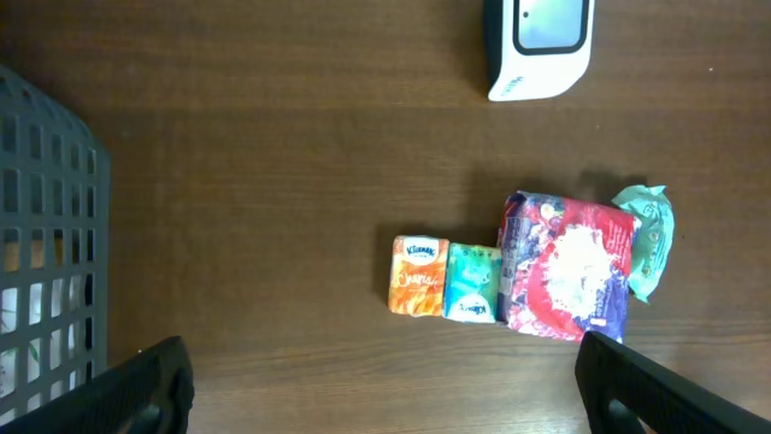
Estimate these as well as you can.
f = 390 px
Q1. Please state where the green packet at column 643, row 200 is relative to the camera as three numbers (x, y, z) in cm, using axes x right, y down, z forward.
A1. [25.8, -1.7, 38.9]

